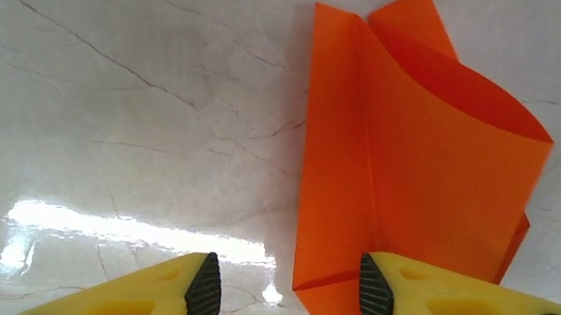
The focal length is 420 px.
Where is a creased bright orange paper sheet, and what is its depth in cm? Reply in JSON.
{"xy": [424, 159], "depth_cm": 11.3}
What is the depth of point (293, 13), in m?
0.133
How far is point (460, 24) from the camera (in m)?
0.152
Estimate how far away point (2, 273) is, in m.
0.124
